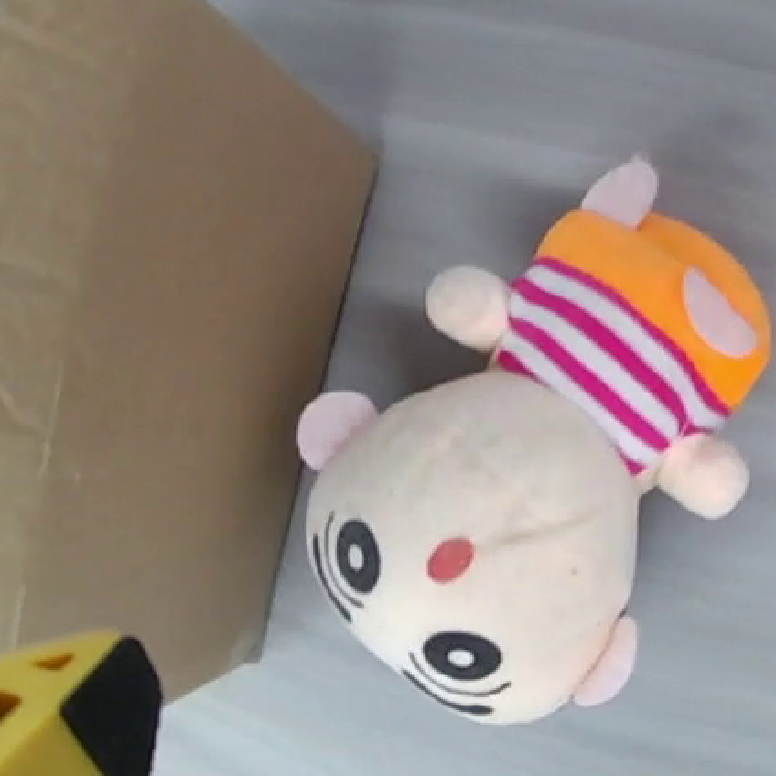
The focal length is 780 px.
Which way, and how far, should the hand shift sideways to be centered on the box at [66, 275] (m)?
0.10 m left or so.
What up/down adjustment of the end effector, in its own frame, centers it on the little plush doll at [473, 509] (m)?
Move 0.05 m down.
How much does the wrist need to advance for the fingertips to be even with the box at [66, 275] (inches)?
About 4 in, forward only.
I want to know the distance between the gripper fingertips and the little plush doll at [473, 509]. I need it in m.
Approximately 0.11 m.
